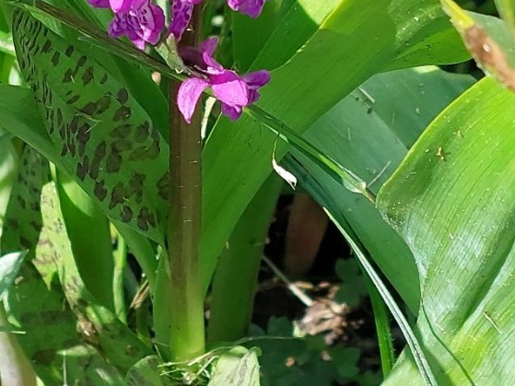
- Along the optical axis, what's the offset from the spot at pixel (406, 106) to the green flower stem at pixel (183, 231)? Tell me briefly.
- Approximately -2.8 inches.
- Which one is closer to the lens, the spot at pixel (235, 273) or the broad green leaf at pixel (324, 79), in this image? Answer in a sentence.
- The broad green leaf at pixel (324, 79) is closer to the camera.
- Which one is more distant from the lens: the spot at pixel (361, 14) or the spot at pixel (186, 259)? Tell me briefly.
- The spot at pixel (186, 259).
